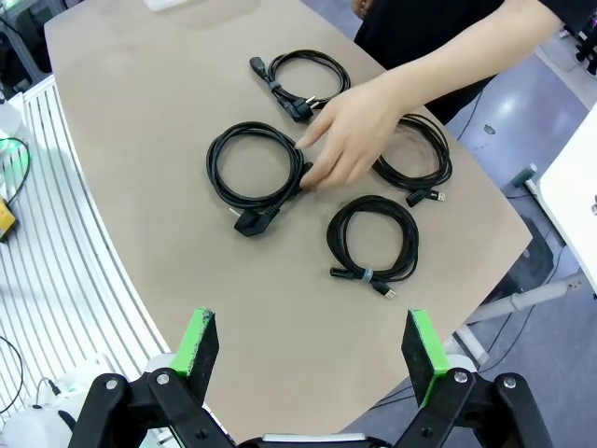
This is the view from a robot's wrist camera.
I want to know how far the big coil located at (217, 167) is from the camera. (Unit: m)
0.509 meters from the camera.
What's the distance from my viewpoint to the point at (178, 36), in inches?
The camera is 24.2 inches from the point at (178, 36).
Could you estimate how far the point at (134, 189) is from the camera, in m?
About 0.485 meters from the camera.
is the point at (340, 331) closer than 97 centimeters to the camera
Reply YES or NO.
YES
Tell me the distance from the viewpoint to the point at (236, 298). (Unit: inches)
The point at (236, 298) sits about 17.4 inches away.
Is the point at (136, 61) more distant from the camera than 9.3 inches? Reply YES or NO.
YES
